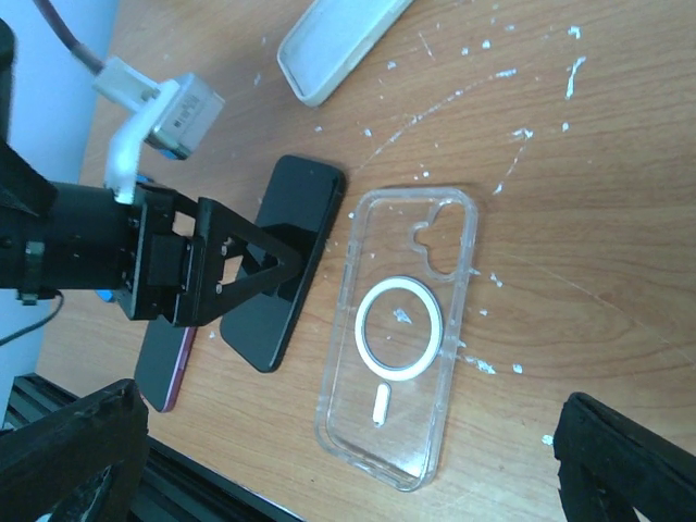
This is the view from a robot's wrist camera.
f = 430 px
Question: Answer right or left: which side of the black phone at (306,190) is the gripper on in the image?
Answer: Right

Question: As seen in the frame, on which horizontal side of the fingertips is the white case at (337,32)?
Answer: Left

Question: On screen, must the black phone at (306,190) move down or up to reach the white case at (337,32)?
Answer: Up

